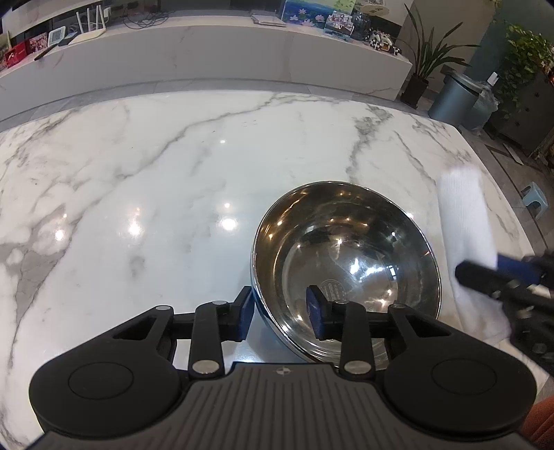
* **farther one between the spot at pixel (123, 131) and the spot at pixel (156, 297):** The spot at pixel (123, 131)
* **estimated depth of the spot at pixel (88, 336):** 15 centimetres
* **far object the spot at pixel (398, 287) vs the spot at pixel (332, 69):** The spot at pixel (332, 69)
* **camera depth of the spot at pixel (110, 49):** 78 centimetres
